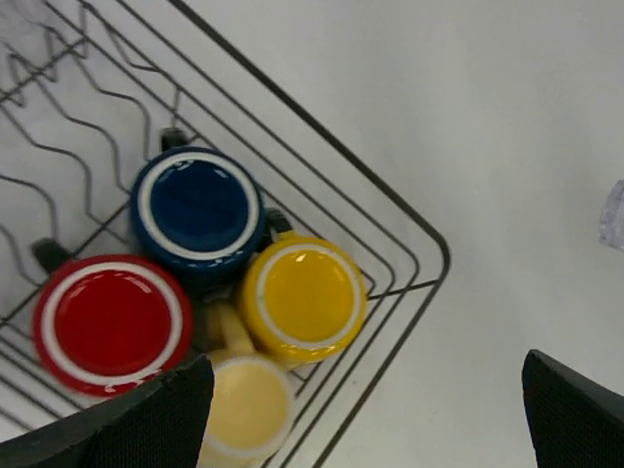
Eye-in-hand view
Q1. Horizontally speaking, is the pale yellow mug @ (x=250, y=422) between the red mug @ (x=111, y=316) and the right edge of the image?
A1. Yes.

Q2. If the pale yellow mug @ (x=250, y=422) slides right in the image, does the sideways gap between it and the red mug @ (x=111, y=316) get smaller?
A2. No.

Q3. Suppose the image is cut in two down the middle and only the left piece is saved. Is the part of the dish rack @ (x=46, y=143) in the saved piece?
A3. Yes.

